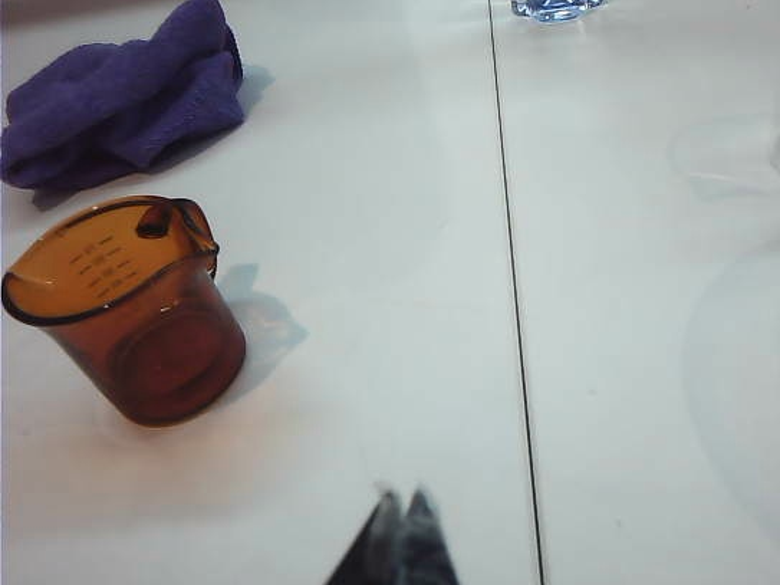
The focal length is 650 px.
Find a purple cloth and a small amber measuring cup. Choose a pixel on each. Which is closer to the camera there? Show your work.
Purple cloth: pixel (101, 114), depth: about 33.9 cm
Small amber measuring cup: pixel (117, 281), depth: about 23.7 cm
Compare the depths: 23.7 < 33.9
Closer to the camera: small amber measuring cup
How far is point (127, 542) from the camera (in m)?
0.202
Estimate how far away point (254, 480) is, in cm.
21.1
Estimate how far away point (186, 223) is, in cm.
22.2
